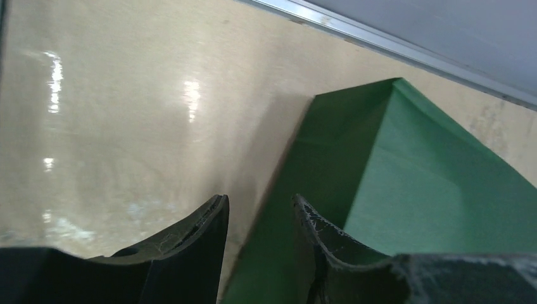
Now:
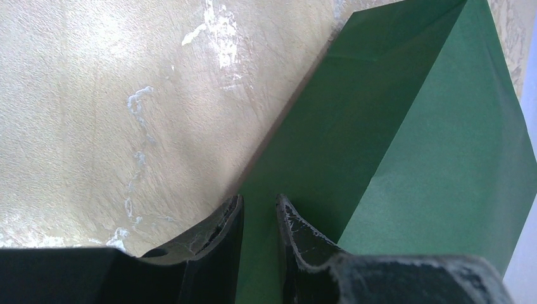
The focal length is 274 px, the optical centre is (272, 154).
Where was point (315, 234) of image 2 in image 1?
on the gripper
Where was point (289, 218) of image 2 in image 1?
on the gripper
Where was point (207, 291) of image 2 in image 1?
on the gripper
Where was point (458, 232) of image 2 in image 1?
out of view
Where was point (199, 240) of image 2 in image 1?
on the gripper
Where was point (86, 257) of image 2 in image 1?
on the gripper
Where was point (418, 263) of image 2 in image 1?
on the gripper
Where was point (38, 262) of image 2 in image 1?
on the gripper
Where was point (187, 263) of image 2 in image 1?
on the gripper
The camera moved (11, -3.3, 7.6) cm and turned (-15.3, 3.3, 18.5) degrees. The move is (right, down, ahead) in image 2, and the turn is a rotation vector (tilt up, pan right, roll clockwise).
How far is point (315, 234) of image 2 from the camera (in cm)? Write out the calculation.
Match in image 1: it moves with the camera, so can't triangulate
Estimated depth: about 9.1 cm
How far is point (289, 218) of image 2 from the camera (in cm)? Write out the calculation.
Match in image 1: it moves with the camera, so can't triangulate
Estimated depth: about 10.5 cm
